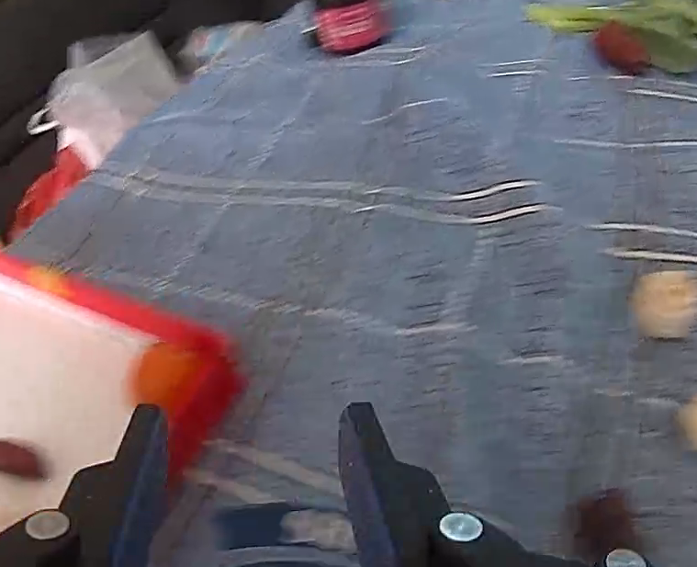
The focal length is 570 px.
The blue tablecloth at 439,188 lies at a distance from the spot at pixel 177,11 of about 107.2 centimetres.
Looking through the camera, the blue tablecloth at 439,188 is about 28.2 centimetres away.
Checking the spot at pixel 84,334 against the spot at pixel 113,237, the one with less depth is the spot at pixel 84,334.
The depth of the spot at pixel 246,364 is 23.3 centimetres.
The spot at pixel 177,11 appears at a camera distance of 110.5 centimetres.
